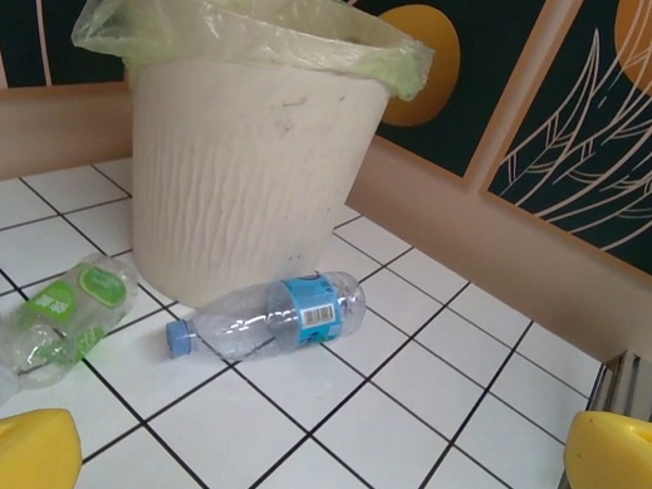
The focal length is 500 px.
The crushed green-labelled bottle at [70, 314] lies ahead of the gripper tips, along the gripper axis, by 0.272 m.
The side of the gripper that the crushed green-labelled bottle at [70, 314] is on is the left.
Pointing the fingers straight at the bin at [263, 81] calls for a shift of 0.043 m left and 0.022 m up.
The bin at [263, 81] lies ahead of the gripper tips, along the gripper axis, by 0.330 m.
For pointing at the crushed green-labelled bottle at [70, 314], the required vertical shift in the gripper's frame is down.
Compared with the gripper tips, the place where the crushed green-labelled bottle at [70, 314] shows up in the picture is higher.
